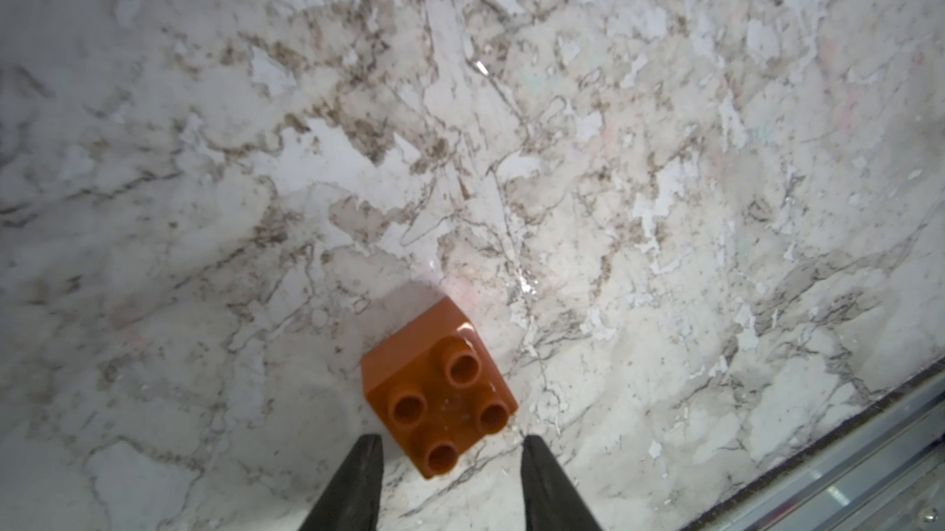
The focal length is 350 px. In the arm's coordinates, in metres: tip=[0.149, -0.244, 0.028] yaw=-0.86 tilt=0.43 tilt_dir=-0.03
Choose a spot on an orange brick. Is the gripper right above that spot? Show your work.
Orange brick: at (440, 391)
Spot straight below the gripper: (445, 449)
Error right in the picture ≈ -0.001 m
Error up in the picture ≈ 0.017 m
Picture right, in the arm's axes = (cos(yaw), sin(yaw)) = (cos(-0.86), sin(-0.86)) = (0.652, -0.758)
Picture up, in the arm's axes = (-sin(yaw), cos(yaw)) = (0.758, 0.652)
Move = error right × picture right + error up × picture up = -0.001 × (0.652, -0.758) + 0.017 × (0.758, 0.652) = (0.012, 0.012) m
Target = tip + move = (0.149, -0.244) + (0.012, 0.012) = (0.161, -0.232) m
Distance to move = √(0.012² + 0.012²) = 0.017 m
Lined up (within 0.02 m)? 0.017 < 0.02, so yes
